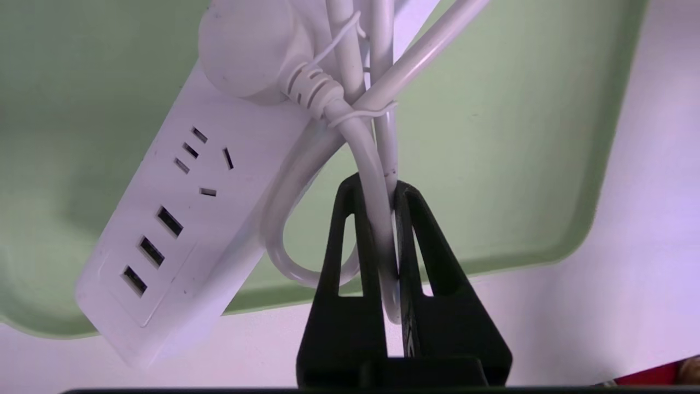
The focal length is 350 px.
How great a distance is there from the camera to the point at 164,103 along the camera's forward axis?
174 millimetres

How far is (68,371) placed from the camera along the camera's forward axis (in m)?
0.198

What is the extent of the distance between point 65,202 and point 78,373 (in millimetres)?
103

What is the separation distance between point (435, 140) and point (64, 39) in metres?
0.198

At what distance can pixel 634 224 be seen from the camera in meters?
0.313

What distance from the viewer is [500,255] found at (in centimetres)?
27.2

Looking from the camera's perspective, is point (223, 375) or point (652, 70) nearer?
point (223, 375)

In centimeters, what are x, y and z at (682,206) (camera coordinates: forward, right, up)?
(32.6, 31.1, -0.7)

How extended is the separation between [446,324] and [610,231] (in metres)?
0.286

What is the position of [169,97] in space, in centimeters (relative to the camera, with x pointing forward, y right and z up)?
(17.4, -8.9, 5.1)

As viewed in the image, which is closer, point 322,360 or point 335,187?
point 322,360

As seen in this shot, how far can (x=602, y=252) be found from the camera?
0.310 meters

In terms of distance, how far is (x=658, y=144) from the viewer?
0.294 meters

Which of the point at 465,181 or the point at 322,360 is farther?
the point at 465,181

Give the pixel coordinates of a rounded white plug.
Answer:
[249,50]

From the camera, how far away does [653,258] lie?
0.335 metres

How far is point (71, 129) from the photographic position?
0.541 feet
